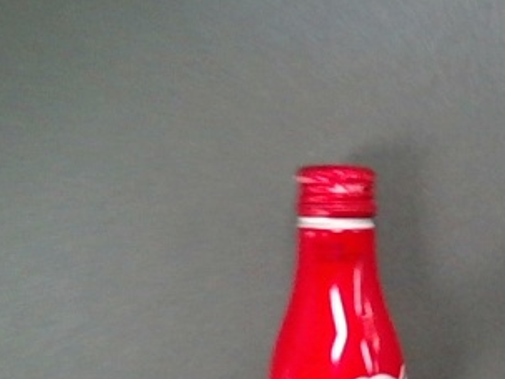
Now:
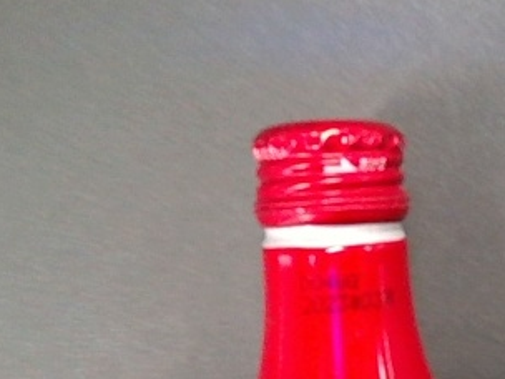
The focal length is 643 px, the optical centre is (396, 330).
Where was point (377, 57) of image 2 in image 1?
[335, 108]
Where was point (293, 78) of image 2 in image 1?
[281, 118]
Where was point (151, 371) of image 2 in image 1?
[180, 297]
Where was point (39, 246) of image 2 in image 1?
[112, 212]
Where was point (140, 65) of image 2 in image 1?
[185, 102]
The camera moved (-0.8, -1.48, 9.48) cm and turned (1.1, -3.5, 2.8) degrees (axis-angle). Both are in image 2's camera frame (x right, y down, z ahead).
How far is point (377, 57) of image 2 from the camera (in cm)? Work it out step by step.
Match in image 1: (335, 108)
Lens distortion: small
With the camera's turn undone = (335, 108) rotated by (-1.1, 3.5, -2.8) degrees = (364, 125)
Parallax in y = 125 − 57 = 68 px
Pixels from centre = 125 − 330 = -205 px
Depth = (focal length × move down − pixels from centre × move ahead) / parallax = (643 × (-1.48) − (-205) × 9.48) / 68 = (-951.64 − (-1943.4)) / 68 = 991.76 / 68 = 14.6 cm
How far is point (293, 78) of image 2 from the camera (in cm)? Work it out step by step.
Match in image 1: (281, 118)
Lens distortion: small
With the camera's turn undone = (281, 118) rotated by (-1.1, 3.5, -2.8) degrees = (312, 138)
Parallax in y = 138 − 78 = 60 px
Pixels from centre = 138 − 330 = -192 px
Depth = (focal length × move down − pixels from centre × move ahead) / parallax = (643 × (-1.48) − (-192) × 9.48) / 60 = (-951.64 − (-1820.16)) / 60 = 868.52 / 60 = 14.5 cm
